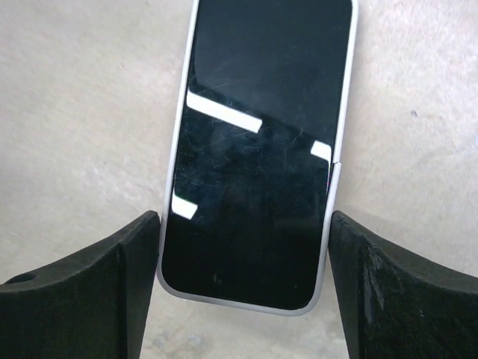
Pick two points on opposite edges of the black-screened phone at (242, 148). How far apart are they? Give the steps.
Actual size ≈ 7.3 cm
Edge pixels: (173, 140), (339, 160)
Apparent size = √((339 − 173)² + (160 − 140)²) = 167 px
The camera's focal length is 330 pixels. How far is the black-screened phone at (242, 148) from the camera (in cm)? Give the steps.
Distance = focal length × actual size ÷ apparent size = 330 × 7.3 ÷ 167 = 14.4 cm
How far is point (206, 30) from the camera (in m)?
0.142
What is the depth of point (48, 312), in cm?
6.3
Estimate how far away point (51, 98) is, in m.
0.180
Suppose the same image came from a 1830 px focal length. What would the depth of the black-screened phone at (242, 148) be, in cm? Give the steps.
Distance = focal length × actual size ÷ apparent size = 1830 × 7.3 ÷ 167 = 80.0 cm
